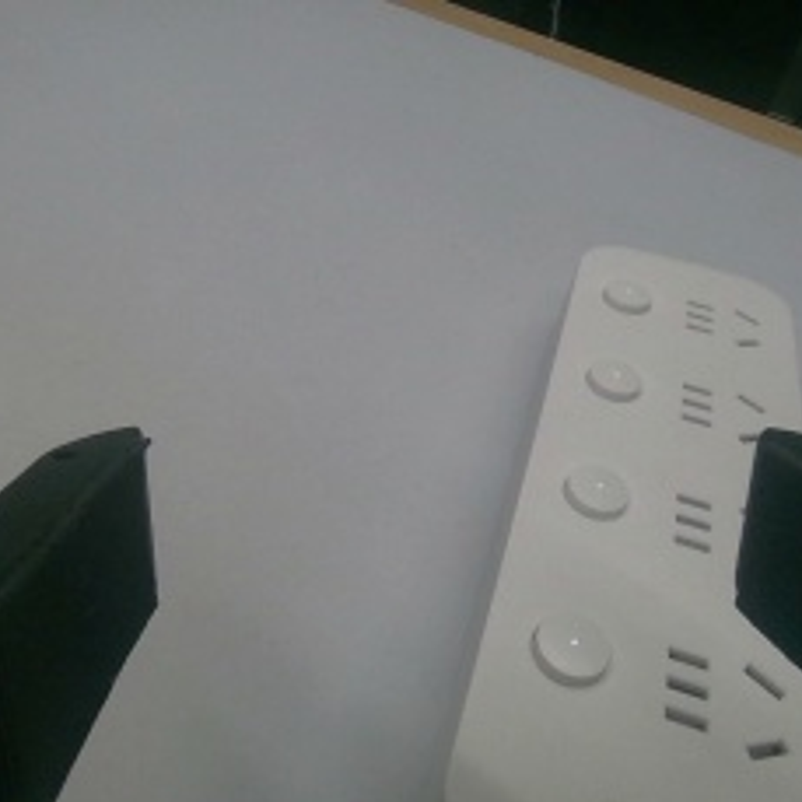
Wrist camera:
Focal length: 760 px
Of two statements, 'the white power strip is left of the centre' and 'the white power strip is right of the centre', which is true, the first or the second? -> The second
A person stands in front of the camera, facing it. Which of their hands, right or left, is nearer to the round switch button near (569, 642)? -> Left
Taking max over x of the image's centre point and the white power strip, which would be picked, the centre or the object? -> The object
